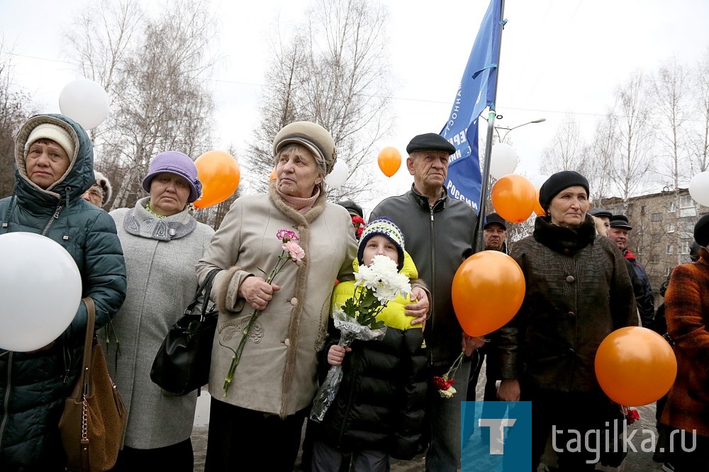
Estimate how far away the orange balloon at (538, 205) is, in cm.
393.6
